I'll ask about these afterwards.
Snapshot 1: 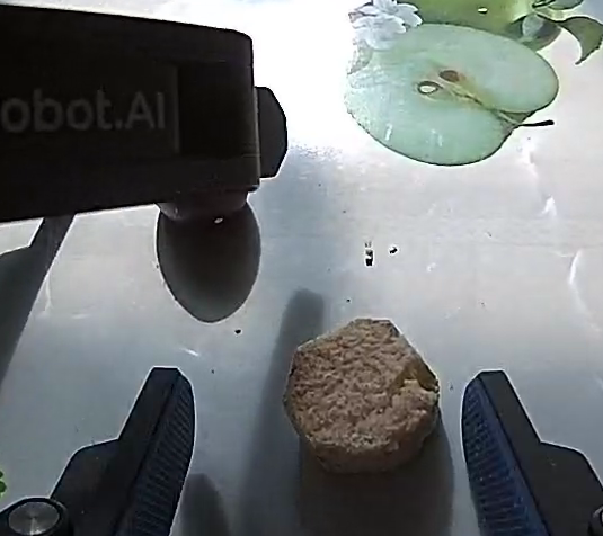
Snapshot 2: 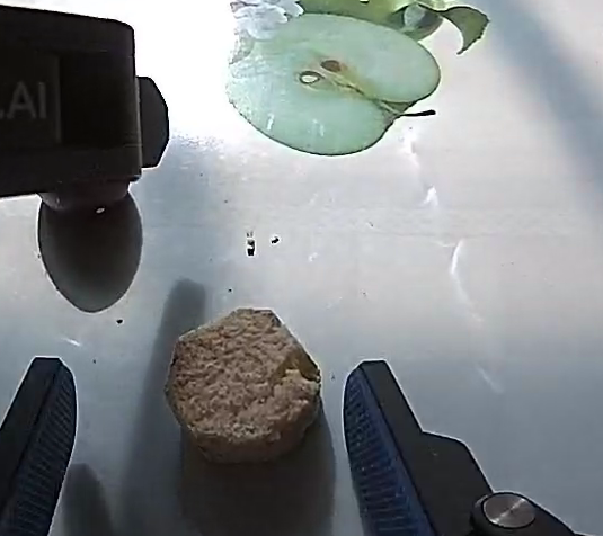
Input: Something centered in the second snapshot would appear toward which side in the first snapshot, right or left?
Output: right
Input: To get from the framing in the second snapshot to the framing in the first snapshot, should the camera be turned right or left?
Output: left
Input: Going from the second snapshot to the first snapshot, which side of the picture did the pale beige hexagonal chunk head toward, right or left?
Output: right
